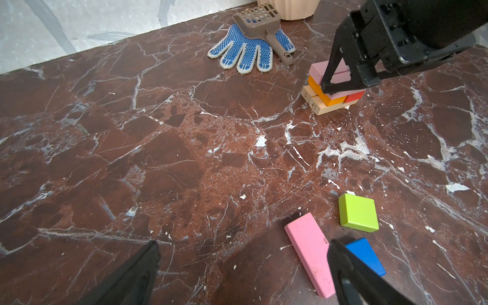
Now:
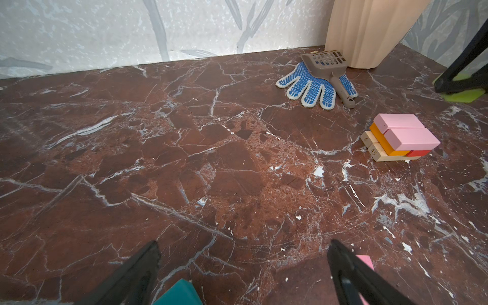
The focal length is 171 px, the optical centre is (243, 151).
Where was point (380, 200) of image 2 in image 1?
[323, 155]
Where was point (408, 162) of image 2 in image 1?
[348, 107]
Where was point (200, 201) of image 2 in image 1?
[129, 212]
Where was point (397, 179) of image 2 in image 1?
[339, 128]
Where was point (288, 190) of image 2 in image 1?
[230, 170]
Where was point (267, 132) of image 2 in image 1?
[202, 112]
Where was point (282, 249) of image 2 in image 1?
[228, 236]
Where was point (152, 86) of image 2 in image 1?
[54, 88]
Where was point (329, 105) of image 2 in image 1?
[267, 66]
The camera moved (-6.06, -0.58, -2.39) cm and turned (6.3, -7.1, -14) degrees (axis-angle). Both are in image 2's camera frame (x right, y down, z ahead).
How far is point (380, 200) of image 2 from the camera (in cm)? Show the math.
Match in image 1: (323, 155)
Lens distortion: small
With the camera's turn undone = (323, 155) rotated by (-6.3, 7.1, 14) degrees = (346, 198)
Disparity in x = 346 - 380 = -34 px
Pixels from centre = 346 - 243 = 103 px
Depth = (focal length * move right - pixels from centre * move ahead) / disparity = (171 * (-6.06) - 103 * (-2.39)) / (-34) = (-1036.26 - (-246.17)) / (-34) = -790.09 / (-34) = 23.2 cm
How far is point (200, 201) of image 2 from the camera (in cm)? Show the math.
Match in image 1: (129, 212)
Lens distortion: small
With the camera's turn undone = (129, 212) rotated by (-6.3, 7.1, 14) degrees = (141, 202)
Disparity in x = 141 - 200 = -59 px
Pixels from centre = 141 - 243 = -102 px
Depth = (focal length * move right - pixels from centre * move ahead) / disparity = (171 * (-6.06) - (-102) * (-2.39)) / (-59) = (-1036.26 - 243.78) / (-59) = -1280.04 / (-59) = 21.7 cm
